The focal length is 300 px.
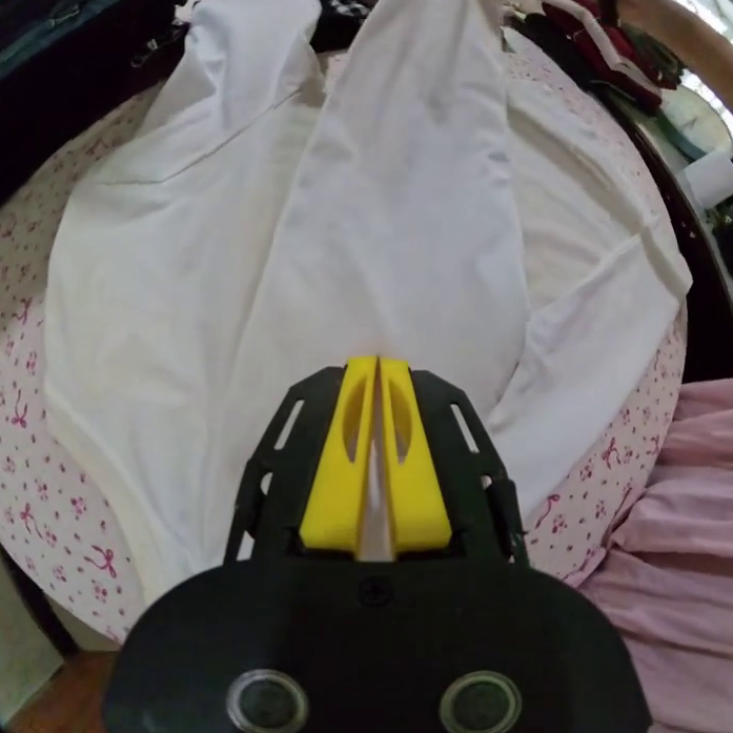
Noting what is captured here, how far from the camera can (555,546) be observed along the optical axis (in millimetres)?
204

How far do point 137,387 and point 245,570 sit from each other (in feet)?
0.594

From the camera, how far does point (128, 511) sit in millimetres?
153

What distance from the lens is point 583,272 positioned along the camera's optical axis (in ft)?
0.800

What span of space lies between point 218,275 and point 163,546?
0.639 ft

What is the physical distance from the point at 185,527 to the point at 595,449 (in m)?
0.347

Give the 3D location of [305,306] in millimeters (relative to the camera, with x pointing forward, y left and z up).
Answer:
(197, 42, 41)

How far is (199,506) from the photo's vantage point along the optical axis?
163 millimetres

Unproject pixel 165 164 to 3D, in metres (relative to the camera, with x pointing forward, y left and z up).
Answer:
(0.201, 0.191, 0.188)

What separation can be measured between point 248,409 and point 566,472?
259 mm

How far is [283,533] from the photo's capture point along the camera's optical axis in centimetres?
6.1

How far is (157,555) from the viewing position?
15.0 cm

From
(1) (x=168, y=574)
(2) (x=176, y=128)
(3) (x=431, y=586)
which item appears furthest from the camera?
(2) (x=176, y=128)

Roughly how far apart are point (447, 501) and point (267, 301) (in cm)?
17.3

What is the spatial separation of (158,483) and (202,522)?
0.039 metres

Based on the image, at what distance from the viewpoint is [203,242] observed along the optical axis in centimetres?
19.6

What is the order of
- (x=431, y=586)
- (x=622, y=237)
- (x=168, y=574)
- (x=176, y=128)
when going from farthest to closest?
(x=622, y=237)
(x=176, y=128)
(x=168, y=574)
(x=431, y=586)

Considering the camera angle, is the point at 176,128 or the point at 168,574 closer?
the point at 168,574

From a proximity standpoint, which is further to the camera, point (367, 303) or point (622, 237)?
point (622, 237)

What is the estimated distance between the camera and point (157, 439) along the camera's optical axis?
166mm

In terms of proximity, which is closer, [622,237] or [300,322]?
[300,322]

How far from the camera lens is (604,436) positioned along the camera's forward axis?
22.9 cm

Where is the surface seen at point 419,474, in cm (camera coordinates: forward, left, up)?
(7.4, -1.4, -2.9)
